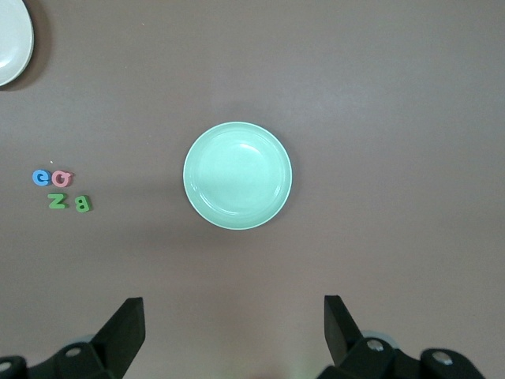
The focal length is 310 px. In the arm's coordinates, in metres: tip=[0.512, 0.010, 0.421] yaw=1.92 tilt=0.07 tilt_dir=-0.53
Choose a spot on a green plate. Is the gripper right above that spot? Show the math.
Green plate: at (237, 175)
Where the gripper would land: (257, 187)
Error right in the image: about -0.037 m
Error up in the image: about 0.022 m
Image right, in the arm's axes = (cos(yaw), sin(yaw)) = (cos(1.92), sin(1.92)) = (-0.342, 0.940)
Image up, in the arm's axes = (-sin(yaw), cos(yaw)) = (-0.940, -0.342)
Move = error right * image right + error up * image up = -0.037 * (-0.342, 0.940) + 0.022 * (-0.940, -0.342) = (-0.008, -0.042) m
Goal = tip + move = (0.512, 0.010) + (-0.008, -0.042) = (0.504, -0.032) m
Distance to move = sqrt((-0.008)^2 + (-0.042)^2) = 0.043 m
Lined up (within 0.02 m)? 0.043 >= 0.02, so no
